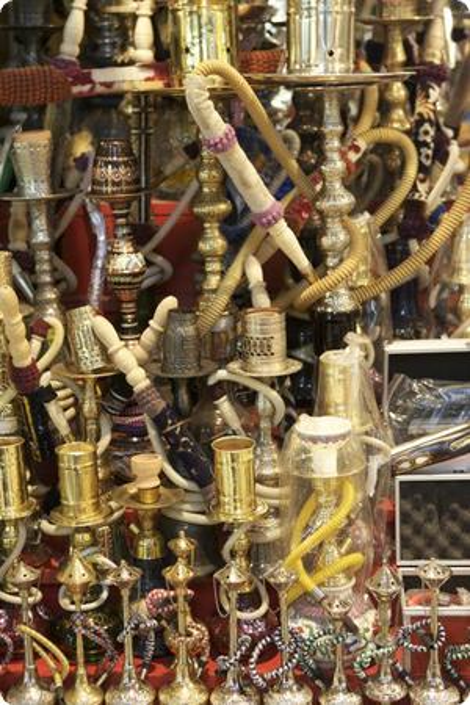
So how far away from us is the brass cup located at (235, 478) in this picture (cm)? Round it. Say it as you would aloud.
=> two hundred twenty-seven centimetres
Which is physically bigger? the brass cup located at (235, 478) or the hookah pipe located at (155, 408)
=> the hookah pipe
